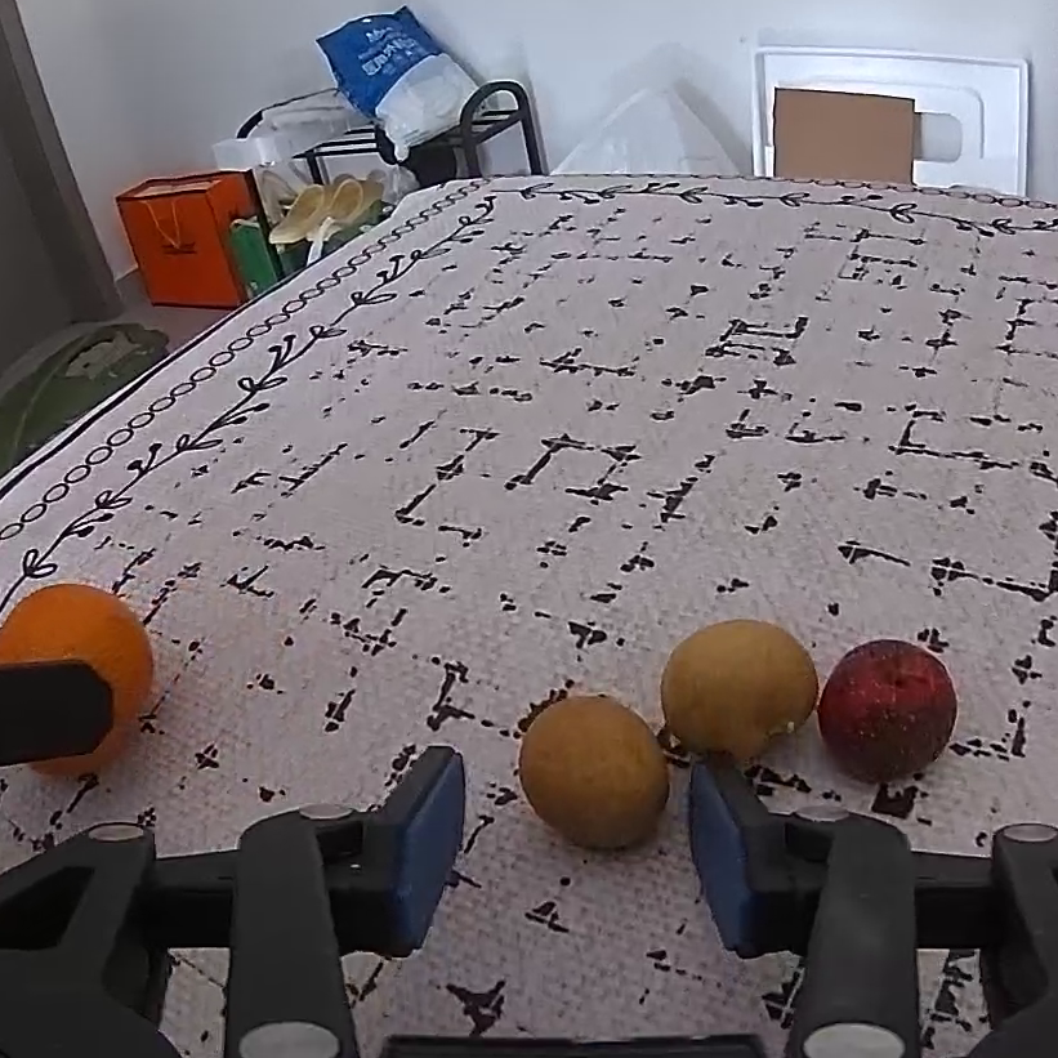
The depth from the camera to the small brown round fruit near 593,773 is 15.8cm.
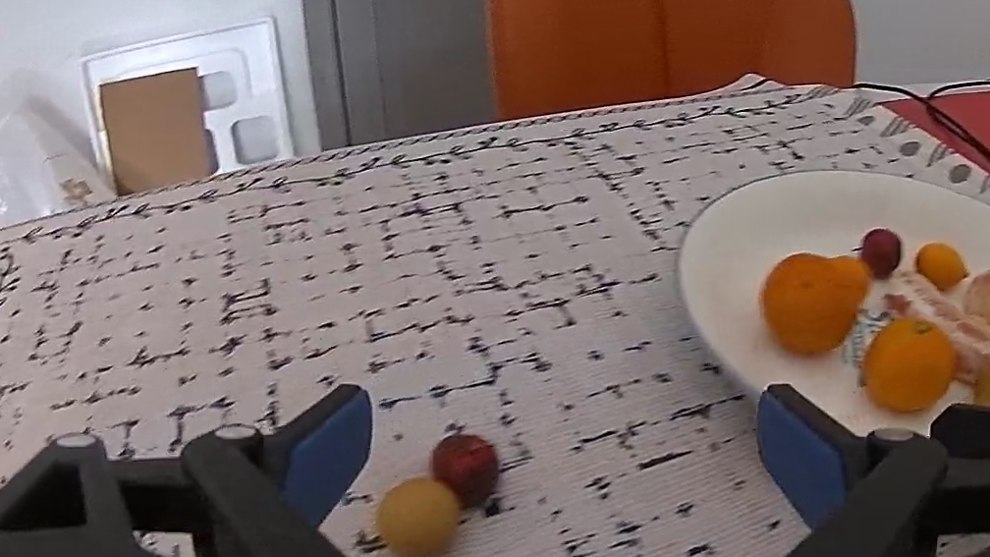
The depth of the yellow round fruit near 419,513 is 21.6cm.
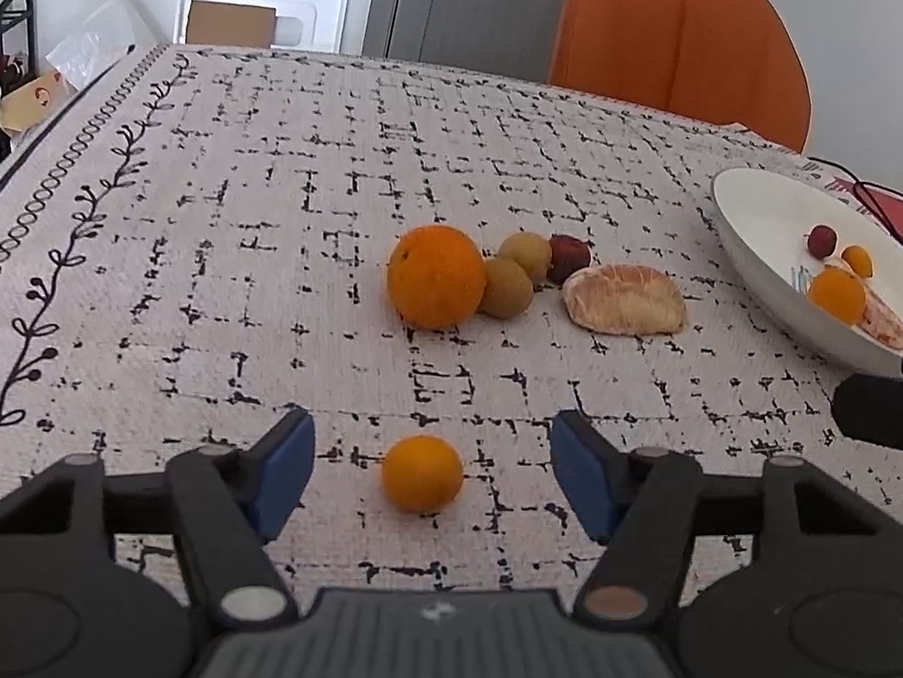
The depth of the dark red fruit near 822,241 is 38.4cm.
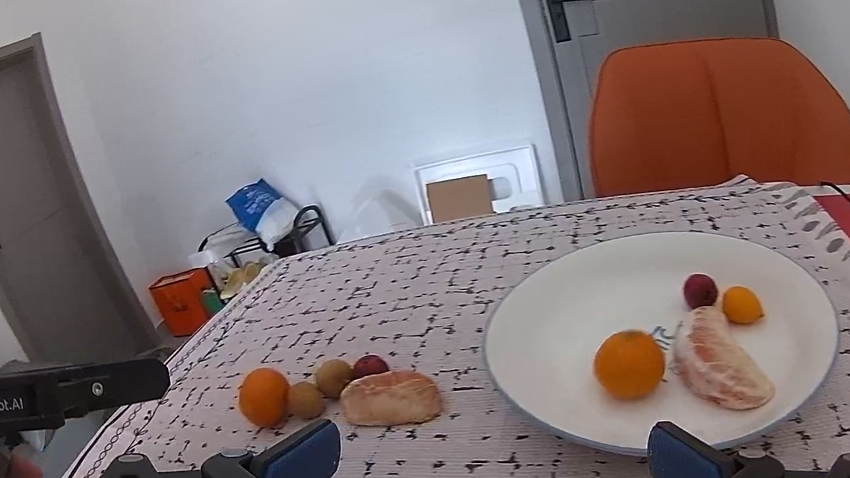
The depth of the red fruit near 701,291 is 29.6cm.
